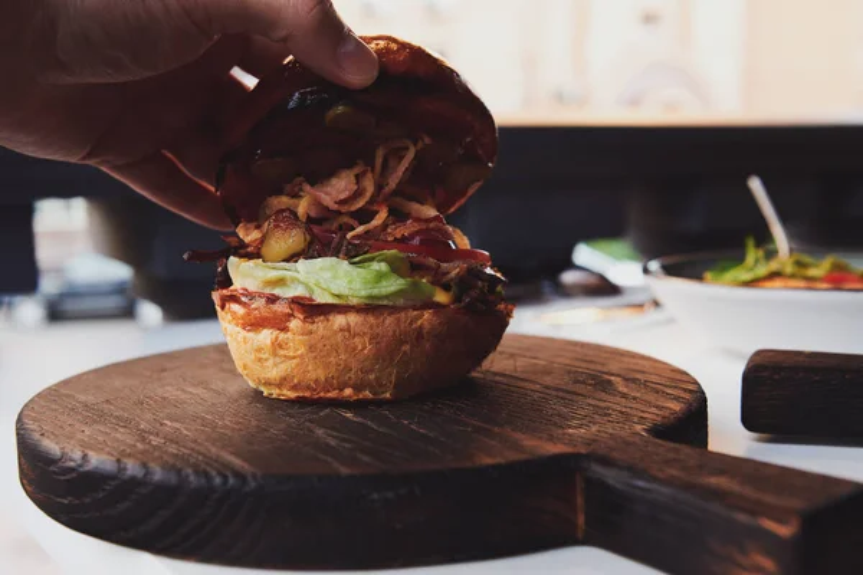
Query: Determine whether the bottom bun at (351,345) is located at a distance greater than 220 mm from the camera.
1: No 2: Yes
Result: 2
Query: From the camera, how far is the surface at (59,23)?
1: 923 mm 2: 287 mm 3: 515 mm 4: 1655 mm
Result: 3
Query: From the camera's point of view, is the round wooden board at (340,457) or the hamburger farther away?
1: the hamburger 2: the round wooden board
Result: 1
